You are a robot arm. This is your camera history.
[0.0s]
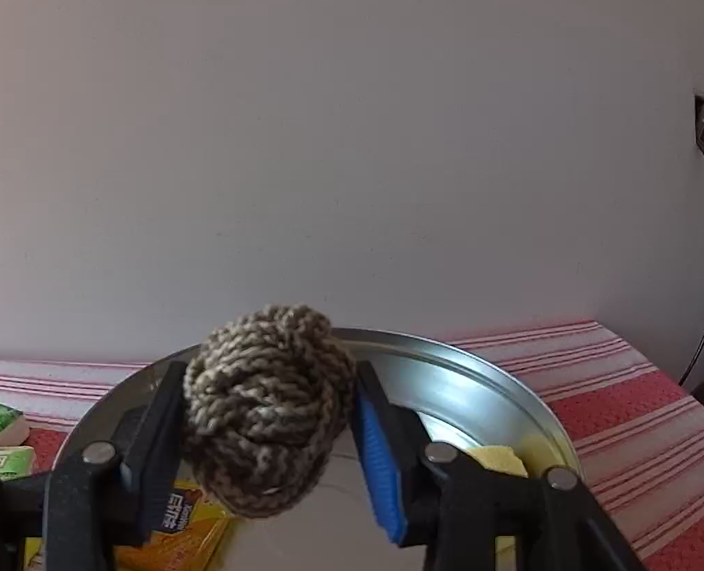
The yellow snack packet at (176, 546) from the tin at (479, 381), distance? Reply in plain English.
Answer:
Estimated: 20.2 cm.
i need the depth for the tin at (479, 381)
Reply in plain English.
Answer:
The camera is 26.3 cm from the tin at (479, 381).
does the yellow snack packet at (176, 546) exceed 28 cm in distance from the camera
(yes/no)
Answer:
no
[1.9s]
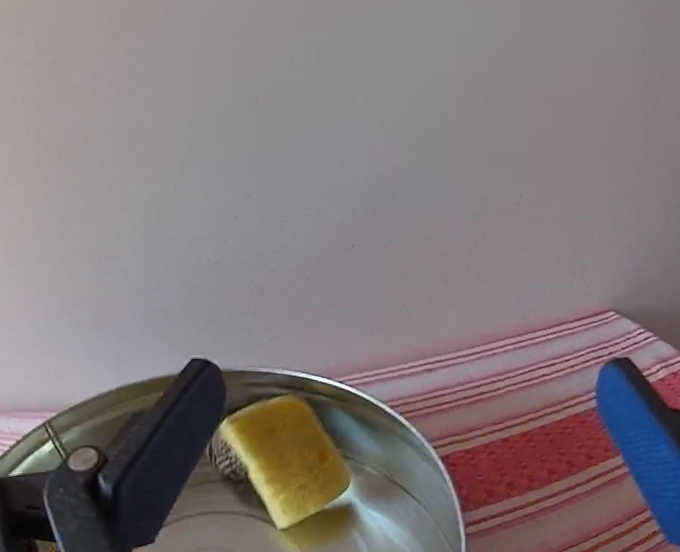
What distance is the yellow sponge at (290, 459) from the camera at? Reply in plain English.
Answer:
Approximately 22.2 cm.
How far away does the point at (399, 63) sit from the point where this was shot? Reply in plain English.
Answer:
The point at (399, 63) sits about 29.9 cm away.
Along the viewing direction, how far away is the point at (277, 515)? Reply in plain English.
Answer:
20.4 cm from the camera.
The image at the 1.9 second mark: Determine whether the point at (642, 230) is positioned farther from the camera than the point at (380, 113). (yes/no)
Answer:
yes
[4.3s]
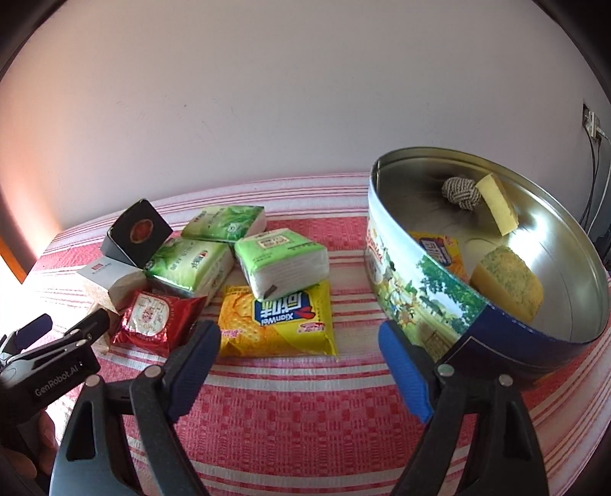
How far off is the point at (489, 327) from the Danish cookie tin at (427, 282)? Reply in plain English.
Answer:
About 3.9 cm, straight-line.
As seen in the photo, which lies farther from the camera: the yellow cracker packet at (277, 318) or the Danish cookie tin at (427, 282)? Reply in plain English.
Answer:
I think the yellow cracker packet.
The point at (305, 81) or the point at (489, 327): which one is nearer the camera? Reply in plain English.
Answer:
The point at (489, 327), it seems.
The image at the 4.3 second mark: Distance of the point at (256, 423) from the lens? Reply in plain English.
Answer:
Somewhere near 10.5 cm.
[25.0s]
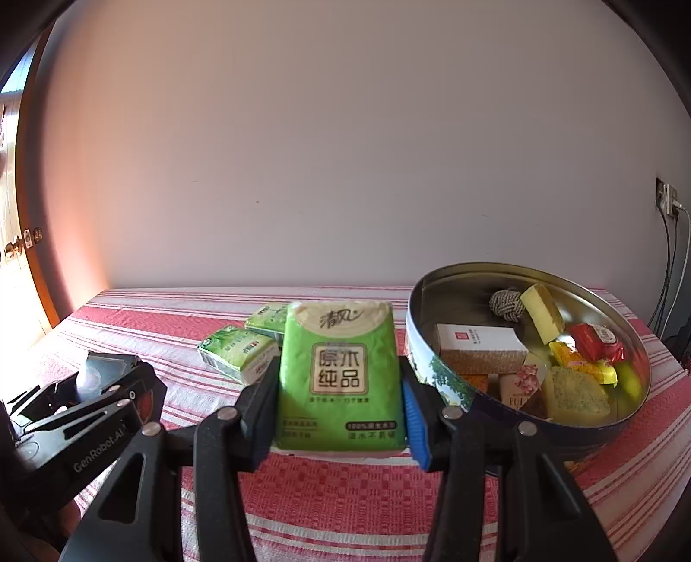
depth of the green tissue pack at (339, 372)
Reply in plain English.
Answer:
I'd estimate 9.5 cm.
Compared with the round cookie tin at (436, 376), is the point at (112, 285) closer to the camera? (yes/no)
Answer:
no
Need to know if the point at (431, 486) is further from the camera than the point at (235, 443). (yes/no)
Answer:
yes
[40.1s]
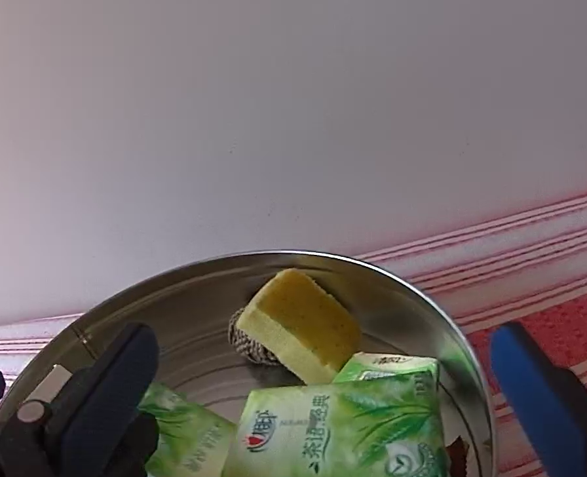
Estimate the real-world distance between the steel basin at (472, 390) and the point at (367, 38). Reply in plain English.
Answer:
It's about 23.4 cm.
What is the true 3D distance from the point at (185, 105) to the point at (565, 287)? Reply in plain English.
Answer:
About 30.5 cm apart.
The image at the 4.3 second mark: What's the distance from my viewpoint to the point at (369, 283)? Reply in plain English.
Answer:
I'd estimate 17.2 cm.
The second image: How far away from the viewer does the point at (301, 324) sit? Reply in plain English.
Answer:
I'd say 36.0 cm.
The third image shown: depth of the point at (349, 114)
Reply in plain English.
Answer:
Maybe 26.0 cm.
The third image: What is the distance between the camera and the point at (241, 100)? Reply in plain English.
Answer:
The point at (241, 100) sits about 24.5 cm away.
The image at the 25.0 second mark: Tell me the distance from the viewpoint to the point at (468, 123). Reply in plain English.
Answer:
Close to 27.5 cm.
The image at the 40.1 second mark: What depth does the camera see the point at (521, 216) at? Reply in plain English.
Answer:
31.7 cm, roughly.
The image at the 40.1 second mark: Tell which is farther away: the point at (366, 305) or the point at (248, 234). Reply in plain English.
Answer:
I'd go with the point at (248, 234).
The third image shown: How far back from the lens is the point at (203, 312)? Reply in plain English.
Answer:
16.4 cm, roughly.
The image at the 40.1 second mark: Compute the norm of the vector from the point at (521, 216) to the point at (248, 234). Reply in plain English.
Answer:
Just about 24.2 cm.
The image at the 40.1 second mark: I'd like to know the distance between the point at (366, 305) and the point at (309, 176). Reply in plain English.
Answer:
Somewhere around 12.6 cm.
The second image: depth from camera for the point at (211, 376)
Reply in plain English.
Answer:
The camera is 10.3 cm from the point at (211, 376).
